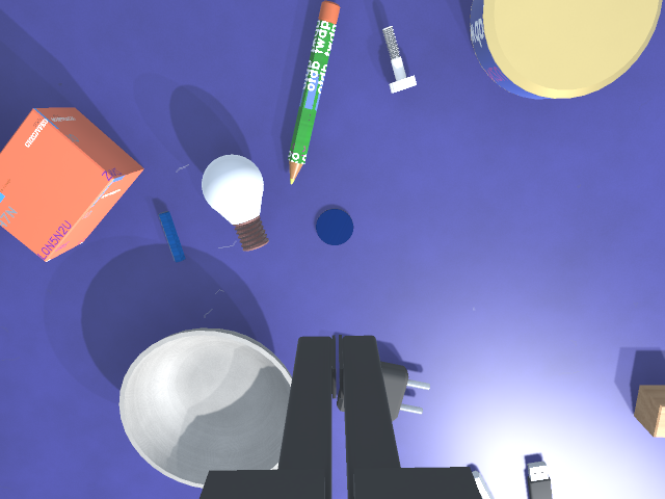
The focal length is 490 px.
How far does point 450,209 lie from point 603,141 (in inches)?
3.72

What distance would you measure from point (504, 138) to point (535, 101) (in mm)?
26

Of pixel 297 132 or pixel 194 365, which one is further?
pixel 194 365

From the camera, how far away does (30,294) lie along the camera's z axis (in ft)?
1.052

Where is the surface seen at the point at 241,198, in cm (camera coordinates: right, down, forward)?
(-4.9, -2.8, 26.6)

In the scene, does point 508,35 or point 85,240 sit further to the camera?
point 85,240

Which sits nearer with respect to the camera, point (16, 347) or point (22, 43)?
point (22, 43)

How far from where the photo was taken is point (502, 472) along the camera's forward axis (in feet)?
1.153

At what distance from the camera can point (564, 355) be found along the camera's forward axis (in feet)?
1.061

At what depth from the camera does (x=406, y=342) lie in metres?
0.324

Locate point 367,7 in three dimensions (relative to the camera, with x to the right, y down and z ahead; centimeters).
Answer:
(1.9, -13.2, 26.7)

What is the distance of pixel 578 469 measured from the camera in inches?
13.74

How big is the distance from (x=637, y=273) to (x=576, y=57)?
0.481 ft

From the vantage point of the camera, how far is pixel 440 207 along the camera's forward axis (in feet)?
0.976

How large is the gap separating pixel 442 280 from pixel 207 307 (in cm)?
15.3

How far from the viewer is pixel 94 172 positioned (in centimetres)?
25.5

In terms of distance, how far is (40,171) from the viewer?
0.255 m
